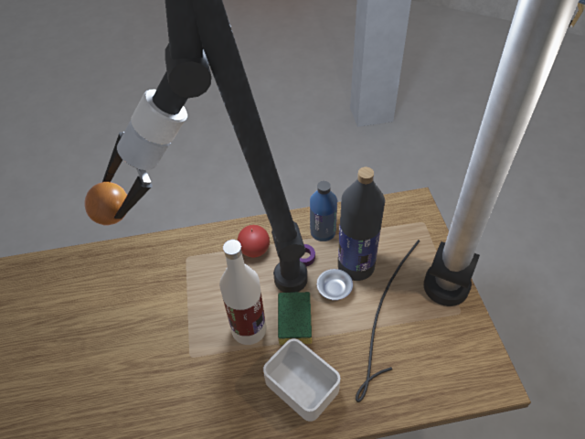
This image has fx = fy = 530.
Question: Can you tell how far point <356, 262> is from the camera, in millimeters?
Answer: 1156 mm

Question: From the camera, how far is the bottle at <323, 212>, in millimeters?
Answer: 1201 mm

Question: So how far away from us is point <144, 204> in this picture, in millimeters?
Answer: 2219 mm

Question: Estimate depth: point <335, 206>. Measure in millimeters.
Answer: 1203 mm

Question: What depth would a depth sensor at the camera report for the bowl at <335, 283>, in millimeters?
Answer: 1204 mm

